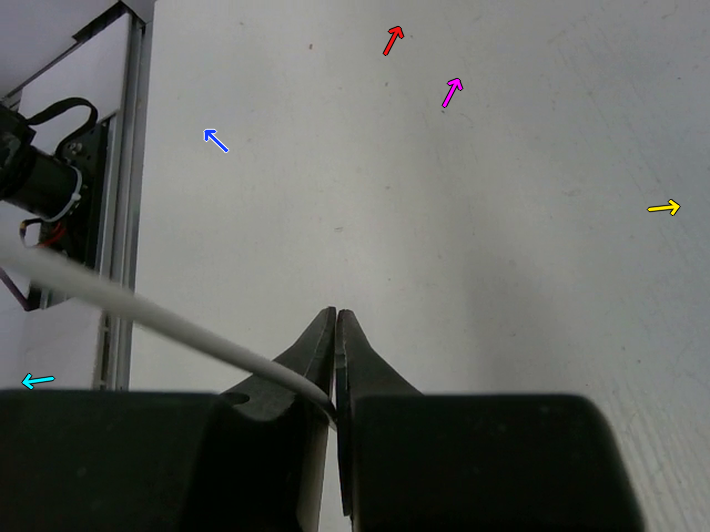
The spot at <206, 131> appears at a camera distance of 42 cm.
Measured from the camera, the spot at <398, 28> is 36 cm away.
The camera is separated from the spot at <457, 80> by 31 cm.
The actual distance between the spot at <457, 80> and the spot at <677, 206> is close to 17 cm.
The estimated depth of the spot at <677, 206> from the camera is 22 cm.
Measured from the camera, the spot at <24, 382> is 41 cm away.
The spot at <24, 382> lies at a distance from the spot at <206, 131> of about 30 cm.
